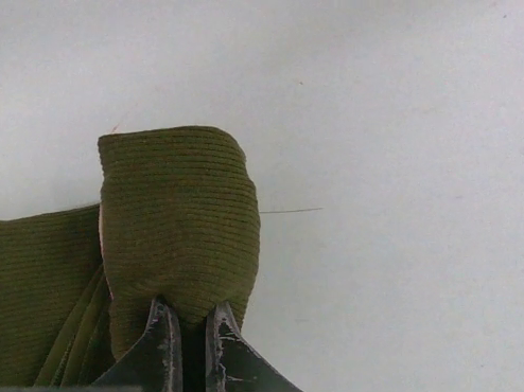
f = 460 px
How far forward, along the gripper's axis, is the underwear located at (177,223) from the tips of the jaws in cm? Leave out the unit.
1.3

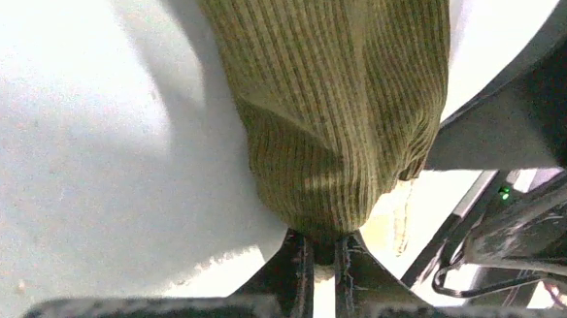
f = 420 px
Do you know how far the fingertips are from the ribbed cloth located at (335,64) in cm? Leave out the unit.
7.1

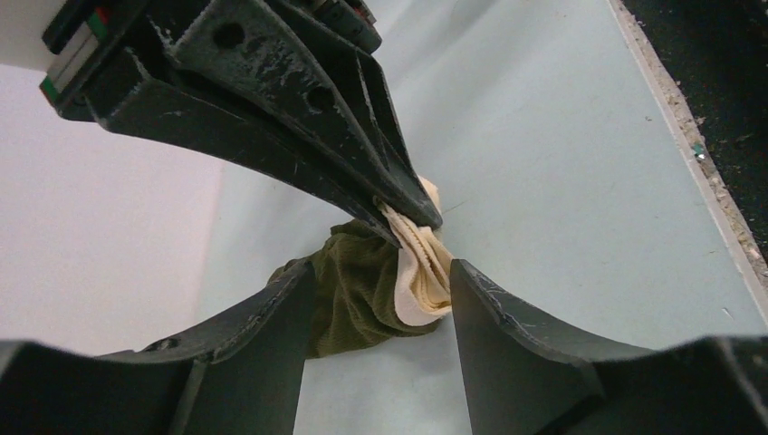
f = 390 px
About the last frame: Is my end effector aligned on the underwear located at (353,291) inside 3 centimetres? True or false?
False

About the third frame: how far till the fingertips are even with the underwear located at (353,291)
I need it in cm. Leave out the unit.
2.6

